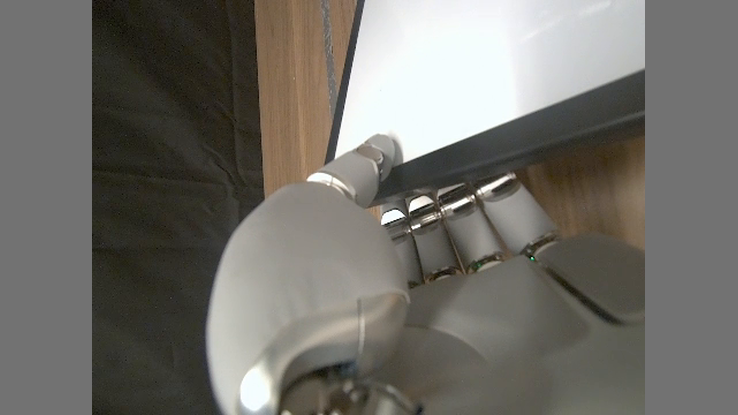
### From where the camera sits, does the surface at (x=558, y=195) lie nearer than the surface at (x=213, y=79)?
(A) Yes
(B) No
(A) Yes

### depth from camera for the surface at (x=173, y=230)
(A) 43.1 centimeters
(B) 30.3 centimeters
(A) 43.1 centimeters

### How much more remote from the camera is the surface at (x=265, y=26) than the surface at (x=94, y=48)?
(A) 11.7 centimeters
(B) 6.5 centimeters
(A) 11.7 centimeters

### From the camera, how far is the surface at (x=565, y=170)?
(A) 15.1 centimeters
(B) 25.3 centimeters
(A) 15.1 centimeters

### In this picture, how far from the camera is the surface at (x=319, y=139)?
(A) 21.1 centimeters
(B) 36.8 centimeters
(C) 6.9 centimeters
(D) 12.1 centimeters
(B) 36.8 centimeters

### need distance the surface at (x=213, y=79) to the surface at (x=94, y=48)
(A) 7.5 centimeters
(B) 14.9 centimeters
(B) 14.9 centimeters

